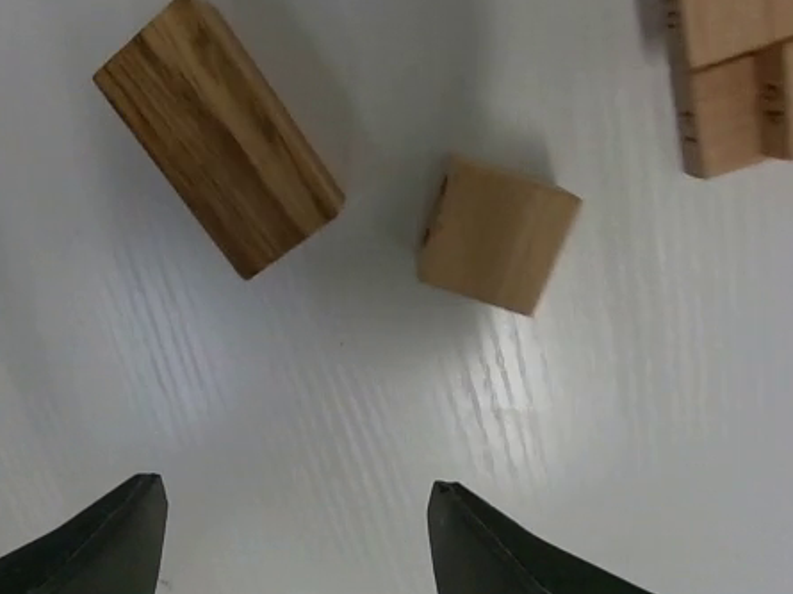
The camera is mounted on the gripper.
* **the grained block at pixel <180, 84> depth (from camera):** 15.9 centimeters
* **the grained block at pixel <180, 84>_width:** 3.1 centimeters
* **physical length of the grained block at pixel <180, 84>:** 5.9 centimeters
